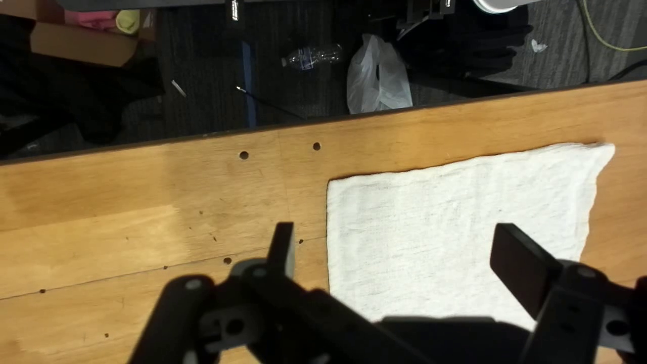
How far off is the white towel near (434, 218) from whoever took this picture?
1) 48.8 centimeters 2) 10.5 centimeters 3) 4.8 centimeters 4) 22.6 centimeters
1
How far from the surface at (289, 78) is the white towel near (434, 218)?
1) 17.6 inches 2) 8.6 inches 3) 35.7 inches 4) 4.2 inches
3
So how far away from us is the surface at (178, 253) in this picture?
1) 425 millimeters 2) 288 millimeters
1
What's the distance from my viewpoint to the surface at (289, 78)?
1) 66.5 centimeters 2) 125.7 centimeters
2
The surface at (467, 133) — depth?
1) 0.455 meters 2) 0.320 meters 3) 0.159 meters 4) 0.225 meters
1
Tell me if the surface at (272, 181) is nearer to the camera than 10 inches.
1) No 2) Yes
1
